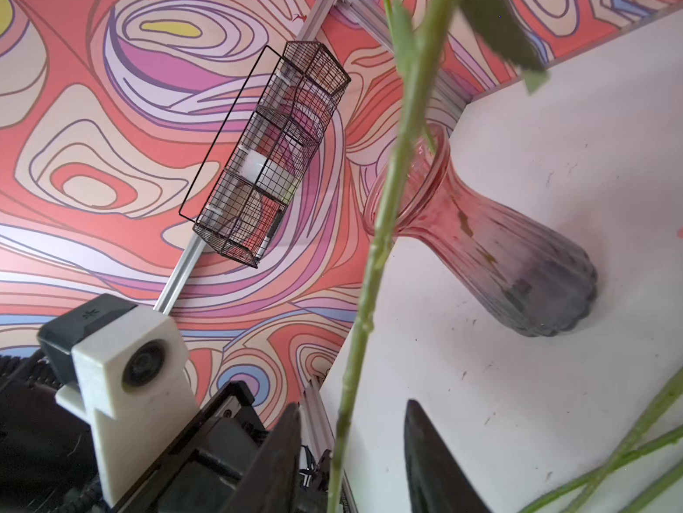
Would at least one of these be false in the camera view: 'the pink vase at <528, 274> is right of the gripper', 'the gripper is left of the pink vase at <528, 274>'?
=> no
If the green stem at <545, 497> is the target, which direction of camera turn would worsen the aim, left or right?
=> left
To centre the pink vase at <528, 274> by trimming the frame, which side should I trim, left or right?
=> left
